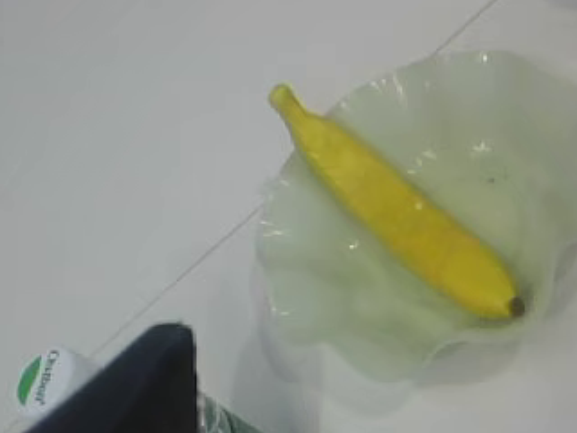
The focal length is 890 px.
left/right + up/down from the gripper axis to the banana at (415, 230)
Right by 0.7 cm and down by 15.9 cm.
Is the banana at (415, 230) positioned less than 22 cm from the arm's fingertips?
No.
